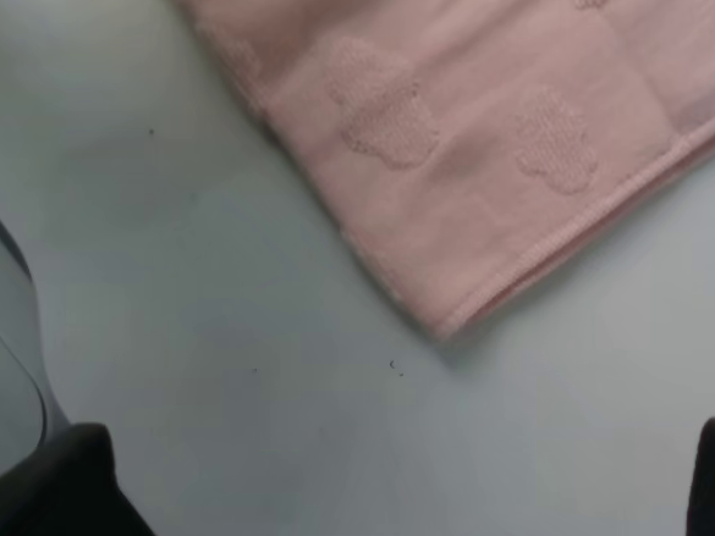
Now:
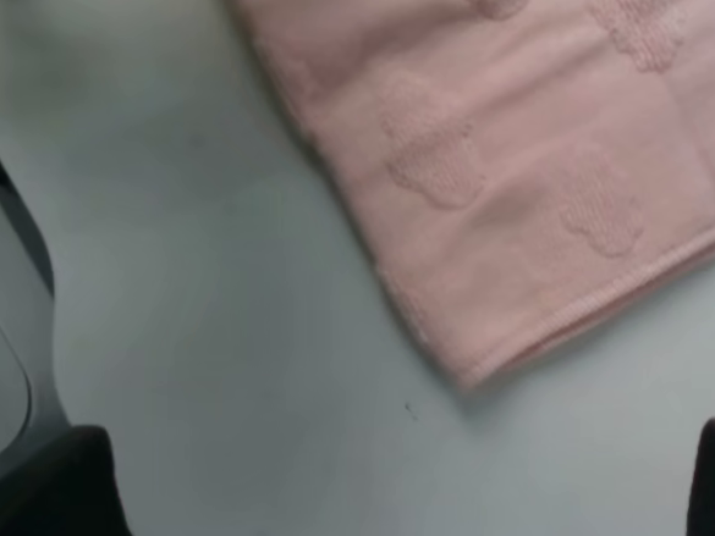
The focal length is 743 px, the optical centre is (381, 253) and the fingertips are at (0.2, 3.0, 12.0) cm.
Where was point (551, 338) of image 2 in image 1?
[522, 280]
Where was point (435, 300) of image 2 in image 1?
[403, 258]
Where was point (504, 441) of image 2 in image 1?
[489, 384]
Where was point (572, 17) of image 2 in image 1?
out of view
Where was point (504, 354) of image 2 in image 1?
[476, 302]
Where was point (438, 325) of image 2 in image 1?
[408, 282]
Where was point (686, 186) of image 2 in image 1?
[636, 115]
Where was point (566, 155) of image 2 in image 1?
[515, 101]
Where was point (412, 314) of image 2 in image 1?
[382, 274]
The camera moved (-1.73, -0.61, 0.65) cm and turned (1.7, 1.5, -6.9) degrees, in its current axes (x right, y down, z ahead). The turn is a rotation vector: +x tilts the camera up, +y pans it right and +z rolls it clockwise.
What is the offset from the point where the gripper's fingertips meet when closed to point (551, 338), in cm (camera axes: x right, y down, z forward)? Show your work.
Same point in image 1: (522, 280)
Lens distortion: small
Without the rotation = (522, 280) rotated by (-1.7, -1.5, 6.9) degrees = (497, 317)
Parallax in x = 497 − 551 = -54 px
Pixels from centre = 497 − 381 = 116 px
Depth = (focal length × move right − pixels from centre × move ahead) / parallax = (743 × (-1.73) − 116 × 0.65) / (-54) = (-1285.39 − 75.4) / (-54) = -1360.79 / (-54) = 25.2 cm
Right of the camera = (x − centre x) × depth / focal length = (551 − 381) × 25.2 / 743 = 5.8 cm
Down from the camera = (y − centre y) × depth / focal length = (338 − 253) × 25.2 / 743 = 2.9 cm
From the fingertips = (right, down, depth) − fingertips = (5.8, 2.9, 25.2) − (0.2, 3.0, 12.0) = (5.6, -0.1, 13.2) cm
If I closed now, would that point be between the fingertips? no
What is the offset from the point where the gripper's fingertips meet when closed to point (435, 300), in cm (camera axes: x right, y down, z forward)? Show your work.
Same point in image 1: (403, 258)
Lens distortion: small
Without the rotation = (403, 258) rotated by (-1.7, -1.5, 6.9) degrees = (382, 281)
Parallax in x = 382 − 435 = -53 px
Pixels from centre = 382 − 381 = 1 px
Depth = (focal length × move right − pixels from centre × move ahead) / parallax = (743 × (-1.73) − 1 × 0.65) / (-53) = (-1285.39 − 0.65) / (-53) = -1286.04 / (-53) = 24.3 cm
Right of the camera = (x − centre x) × depth / focal length = (435 − 381) × 24.3 / 743 = 1.8 cm
Down from the camera = (y − centre y) × depth / focal length = (300 − 253) × 24.3 / 743 = 1.5 cm
From the fingertips = (right, down, depth) − fingertips = (1.8, 1.5, 24.3) − (0.2, 3.0, 12.0) = (1.6, -1.5, 12.3) cm
If I closed now, would that point be between the fingertips? no
